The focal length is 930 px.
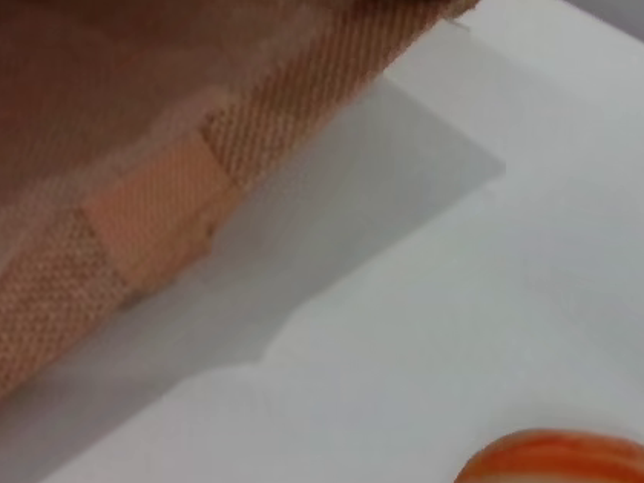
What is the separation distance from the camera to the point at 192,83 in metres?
0.296

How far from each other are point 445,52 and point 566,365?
130mm

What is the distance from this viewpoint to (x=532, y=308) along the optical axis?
10.66 inches

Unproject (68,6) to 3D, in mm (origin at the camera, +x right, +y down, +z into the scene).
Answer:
(-90, -83, 334)

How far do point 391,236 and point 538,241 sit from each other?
45 millimetres

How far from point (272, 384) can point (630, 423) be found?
9.8 cm

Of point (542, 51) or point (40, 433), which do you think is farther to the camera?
point (542, 51)

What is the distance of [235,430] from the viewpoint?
0.250m

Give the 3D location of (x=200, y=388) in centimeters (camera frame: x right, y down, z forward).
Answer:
(-3.4, 4.1, 25.8)

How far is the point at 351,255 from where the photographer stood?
28.4 centimetres

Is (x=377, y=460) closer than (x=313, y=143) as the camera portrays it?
Yes

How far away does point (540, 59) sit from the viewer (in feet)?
1.092

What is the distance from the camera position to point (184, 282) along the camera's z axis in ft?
0.917

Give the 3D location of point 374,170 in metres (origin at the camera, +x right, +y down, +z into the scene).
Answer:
(0.017, -0.023, 0.304)

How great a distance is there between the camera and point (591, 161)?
30.4 cm

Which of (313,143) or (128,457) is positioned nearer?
(128,457)

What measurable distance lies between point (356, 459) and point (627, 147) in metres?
0.141

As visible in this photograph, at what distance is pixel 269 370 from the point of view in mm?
261

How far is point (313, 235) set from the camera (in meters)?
0.288

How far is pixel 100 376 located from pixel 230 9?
12.6 cm

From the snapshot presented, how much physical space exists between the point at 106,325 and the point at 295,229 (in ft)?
0.212
